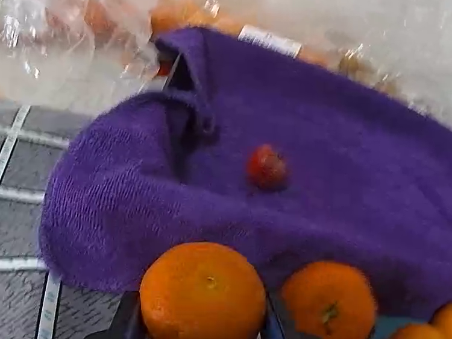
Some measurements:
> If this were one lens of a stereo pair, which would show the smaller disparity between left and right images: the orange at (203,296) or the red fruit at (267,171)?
the red fruit
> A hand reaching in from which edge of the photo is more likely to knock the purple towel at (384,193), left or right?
right
